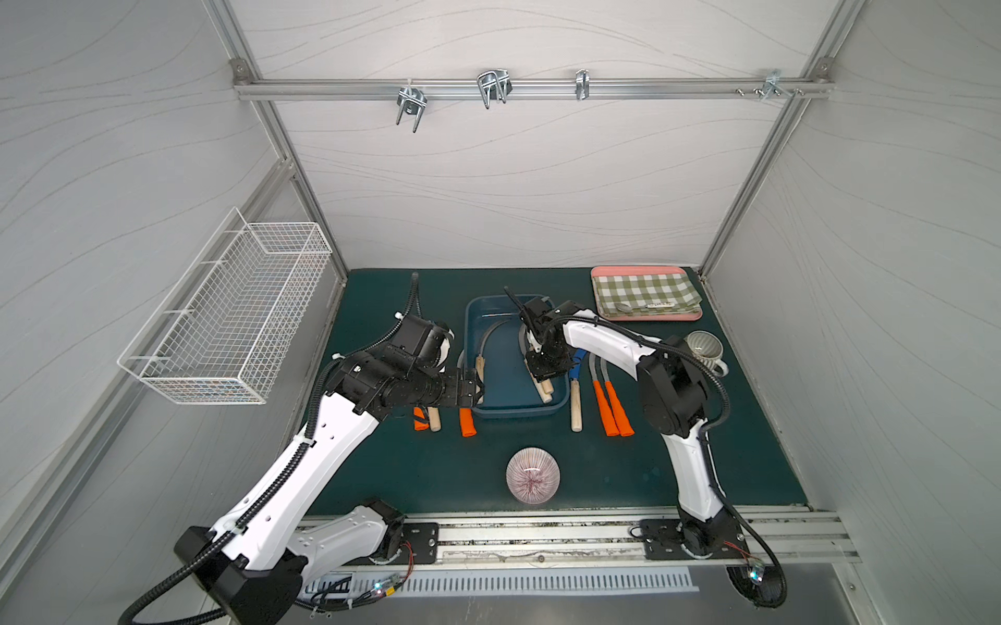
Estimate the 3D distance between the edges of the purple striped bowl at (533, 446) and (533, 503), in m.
0.112
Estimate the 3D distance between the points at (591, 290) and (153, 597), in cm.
106.4
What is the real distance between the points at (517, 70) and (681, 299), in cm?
77.7
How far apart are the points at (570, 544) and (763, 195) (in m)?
0.978
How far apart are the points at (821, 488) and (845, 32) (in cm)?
93.6
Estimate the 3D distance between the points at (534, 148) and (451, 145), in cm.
20.3
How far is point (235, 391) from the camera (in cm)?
56.4
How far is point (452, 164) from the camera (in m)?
0.981
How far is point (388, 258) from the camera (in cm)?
122.3
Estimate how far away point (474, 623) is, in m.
0.676
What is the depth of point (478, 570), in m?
0.723
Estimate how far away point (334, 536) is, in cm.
53.6
